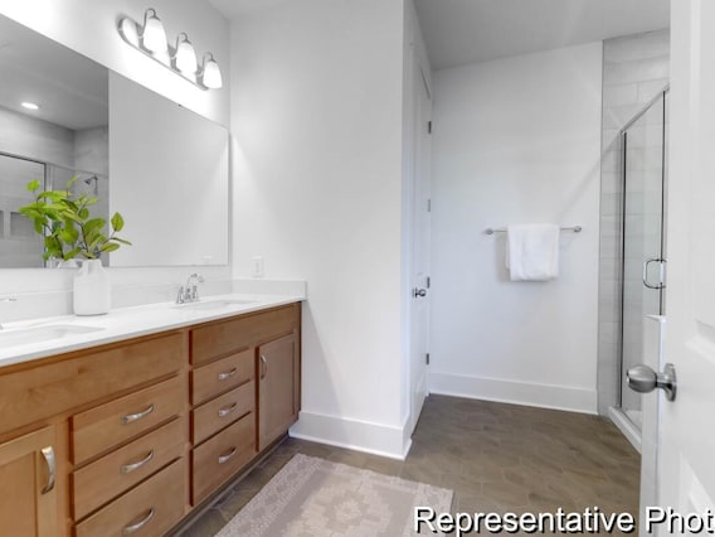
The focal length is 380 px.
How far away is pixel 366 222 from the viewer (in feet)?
7.02

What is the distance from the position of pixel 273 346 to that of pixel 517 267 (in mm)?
1863

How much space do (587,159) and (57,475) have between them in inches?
130

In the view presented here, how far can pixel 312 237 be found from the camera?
2253mm

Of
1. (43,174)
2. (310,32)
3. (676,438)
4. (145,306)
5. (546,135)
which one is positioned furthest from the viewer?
(546,135)

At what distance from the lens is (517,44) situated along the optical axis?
2.78 meters

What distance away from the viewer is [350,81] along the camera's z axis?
215 cm

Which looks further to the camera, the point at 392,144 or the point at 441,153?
the point at 441,153

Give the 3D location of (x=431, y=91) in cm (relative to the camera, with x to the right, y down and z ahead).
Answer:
(58, -141, 305)

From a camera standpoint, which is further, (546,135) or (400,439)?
(546,135)

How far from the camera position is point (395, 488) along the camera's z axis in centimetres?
179

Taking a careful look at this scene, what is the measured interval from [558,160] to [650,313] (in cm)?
119

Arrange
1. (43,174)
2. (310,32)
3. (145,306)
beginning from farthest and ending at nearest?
(310,32), (145,306), (43,174)

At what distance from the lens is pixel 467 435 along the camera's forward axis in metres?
2.37

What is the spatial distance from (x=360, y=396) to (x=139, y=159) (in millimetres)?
1722

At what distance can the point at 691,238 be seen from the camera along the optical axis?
0.53 m

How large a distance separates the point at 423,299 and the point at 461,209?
797 mm

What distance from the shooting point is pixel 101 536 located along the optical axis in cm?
109

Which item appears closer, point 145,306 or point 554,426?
point 145,306

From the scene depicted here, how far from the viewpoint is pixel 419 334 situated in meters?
2.69

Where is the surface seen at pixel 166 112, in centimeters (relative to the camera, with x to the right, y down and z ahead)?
(-102, -83, 198)

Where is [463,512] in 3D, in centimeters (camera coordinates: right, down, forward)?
(45, 103, 164)

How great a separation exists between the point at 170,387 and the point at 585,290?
2756 mm
